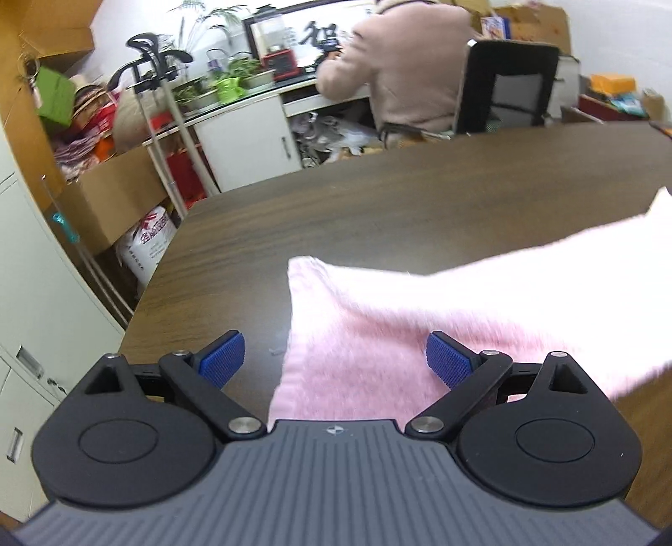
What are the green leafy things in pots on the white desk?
Potted plants.
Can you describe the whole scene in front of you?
I'm looking across a dark wooden table with a fuzzy pink cloth lying on it, just beyond my gripper. In the background, a person in a light-coloured top sits facing away from me at a white desk with potted plants. Boxes, bags and other clutter are piled around the room.
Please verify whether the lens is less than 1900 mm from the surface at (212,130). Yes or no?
yes
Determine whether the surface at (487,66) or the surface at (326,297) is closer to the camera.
The surface at (326,297) is closer to the camera.
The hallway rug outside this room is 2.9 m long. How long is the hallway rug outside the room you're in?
The hallway rug is 2.9 m long.
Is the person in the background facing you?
No, the person has their back to me.
